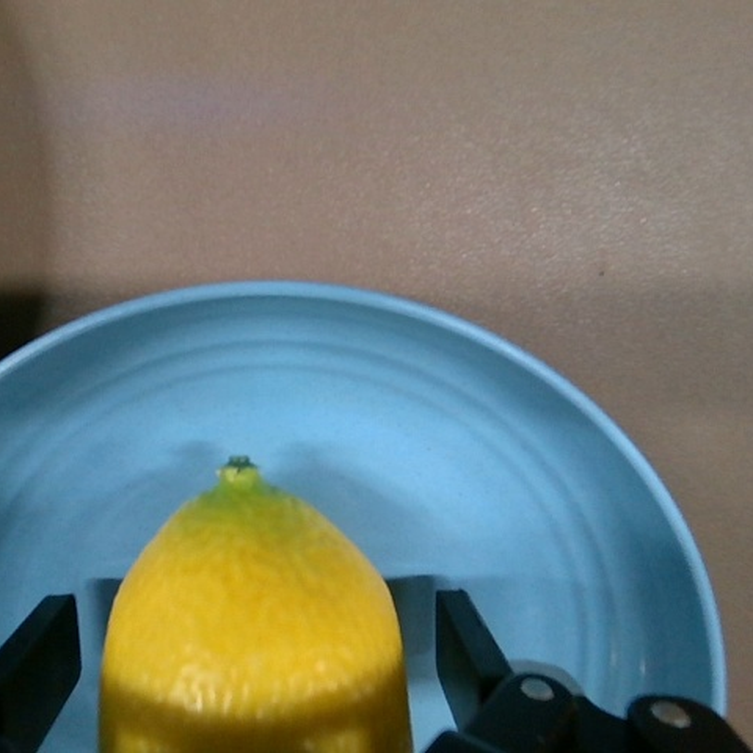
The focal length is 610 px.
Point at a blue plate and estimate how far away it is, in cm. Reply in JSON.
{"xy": [474, 474], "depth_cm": 14.2}
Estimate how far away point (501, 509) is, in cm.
14.3
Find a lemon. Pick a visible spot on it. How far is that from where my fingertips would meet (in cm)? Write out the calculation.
Where the fingertips would meet: pixel (258, 600), depth ≈ 16.4 cm
Lemon: pixel (254, 639), depth ≈ 9.8 cm
Forward = object depth - fingertip depth = 9.8 - 16.4 = -6.6 cm
Right of the fingertips ≈ 0.4 cm
Down from the fingertips ≈ -1.8 cm
Total distance = √(forward² + right² + down²) = √((-6.6)² + 0.4² + (-1.8)²) = 6.9 cm
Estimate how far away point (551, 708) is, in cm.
9.9
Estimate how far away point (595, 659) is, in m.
0.146
